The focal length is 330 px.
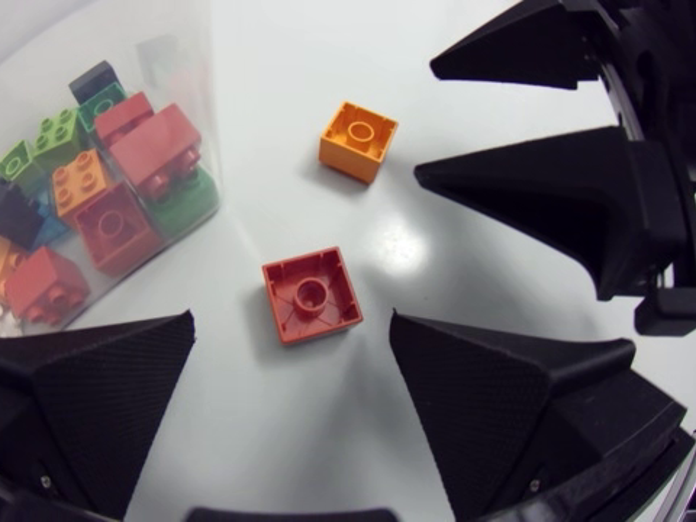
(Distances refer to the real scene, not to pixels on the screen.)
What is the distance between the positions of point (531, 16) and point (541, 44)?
16 millimetres

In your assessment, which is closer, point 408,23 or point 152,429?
point 152,429

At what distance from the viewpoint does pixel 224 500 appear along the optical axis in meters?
0.108

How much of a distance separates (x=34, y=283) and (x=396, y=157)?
0.611 feet

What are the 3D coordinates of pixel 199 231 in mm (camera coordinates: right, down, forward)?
(-72, -14, 147)

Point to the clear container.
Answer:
(192, 87)

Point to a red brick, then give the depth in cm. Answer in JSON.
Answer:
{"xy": [312, 295], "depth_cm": 13.1}

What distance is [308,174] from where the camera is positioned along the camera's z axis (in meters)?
0.167

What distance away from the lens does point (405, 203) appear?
0.170m

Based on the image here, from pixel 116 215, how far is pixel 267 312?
2.97 inches

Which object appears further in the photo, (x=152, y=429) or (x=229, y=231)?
(x=229, y=231)

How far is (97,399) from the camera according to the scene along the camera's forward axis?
4.7cm

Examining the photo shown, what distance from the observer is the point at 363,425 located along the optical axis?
13.0 cm

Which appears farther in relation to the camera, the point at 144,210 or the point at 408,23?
the point at 408,23

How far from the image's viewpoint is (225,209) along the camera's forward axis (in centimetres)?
15.3

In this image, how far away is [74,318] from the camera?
0.118 m

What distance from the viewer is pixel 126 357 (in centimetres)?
5.9

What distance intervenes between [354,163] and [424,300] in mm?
74

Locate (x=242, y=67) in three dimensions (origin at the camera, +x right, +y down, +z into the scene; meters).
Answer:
(-0.069, -0.135, 0.191)
